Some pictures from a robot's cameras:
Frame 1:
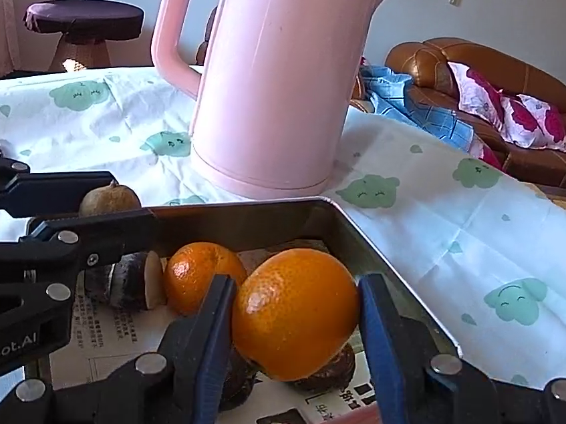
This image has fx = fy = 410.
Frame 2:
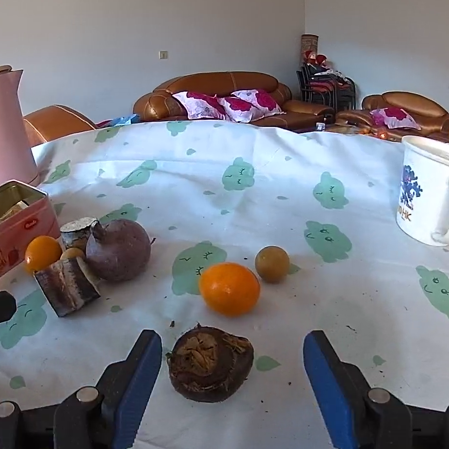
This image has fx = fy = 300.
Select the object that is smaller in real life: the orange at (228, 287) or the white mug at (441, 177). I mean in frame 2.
The orange
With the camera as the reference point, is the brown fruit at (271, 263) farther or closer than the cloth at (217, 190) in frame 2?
Closer
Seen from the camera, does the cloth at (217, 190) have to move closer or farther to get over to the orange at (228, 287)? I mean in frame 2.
Closer
